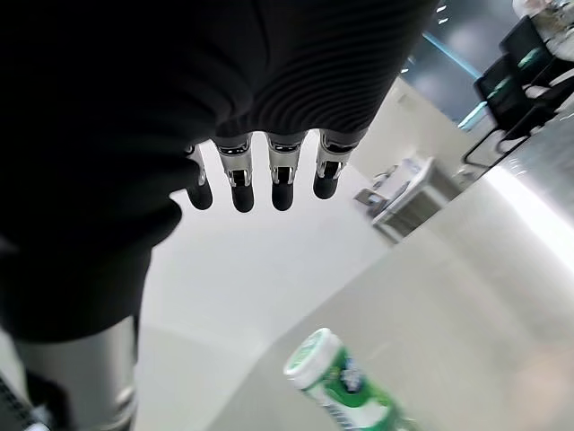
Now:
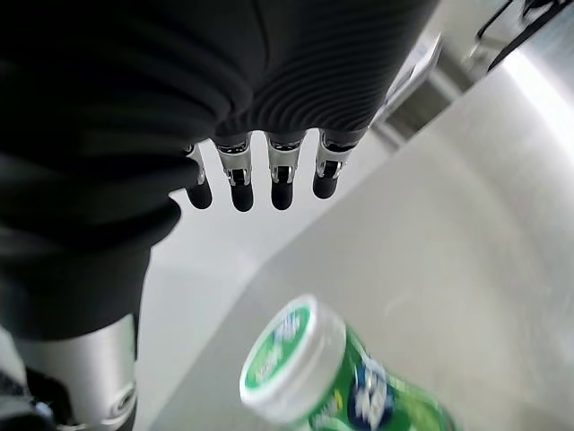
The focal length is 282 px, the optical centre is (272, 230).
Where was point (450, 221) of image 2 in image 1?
[419, 298]
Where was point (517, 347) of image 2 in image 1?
[452, 369]
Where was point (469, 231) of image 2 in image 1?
[430, 304]
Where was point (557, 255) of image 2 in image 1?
[476, 314]
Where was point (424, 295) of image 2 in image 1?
[400, 349]
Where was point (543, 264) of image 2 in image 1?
[469, 320]
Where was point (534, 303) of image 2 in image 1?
[463, 342]
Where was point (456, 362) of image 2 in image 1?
[418, 386]
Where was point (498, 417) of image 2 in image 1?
[440, 410]
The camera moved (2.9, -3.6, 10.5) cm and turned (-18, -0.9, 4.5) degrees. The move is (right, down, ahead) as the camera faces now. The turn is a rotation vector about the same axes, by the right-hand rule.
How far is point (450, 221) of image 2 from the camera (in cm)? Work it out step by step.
Same point in image 1: (419, 298)
Lens distortion: small
Without the rotation = (419, 298) rotated by (18, 0.9, -4.5) degrees = (423, 197)
Parallax in x = 423 − 450 = -27 px
Pixels from centre = 423 − 272 = 151 px
Depth = (focal length × move right − pixels from centre × move ahead) / parallax = (282 × 2.9 − 151 × 10.5) / (-27) = (817.8 − 1585.5) / (-27) = -767.7 / (-27) = 28.4 cm
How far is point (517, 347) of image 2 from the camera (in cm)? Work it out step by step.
Same point in image 1: (452, 369)
Lens distortion: small
Without the rotation = (452, 369) rotated by (18, 0.9, -4.5) degrees = (448, 259)
Parallax in y = 259 − 347 = -88 px
Pixels from centre = 259 − 230 = 29 px
Depth = (focal length × move down − pixels from centre × move ahead) / parallax = (282 × (-3.6) − 29 × 10.5) / (-88) = (-1015.2 − 304.5) / (-88) = -1319.7 / (-88) = 15.0 cm
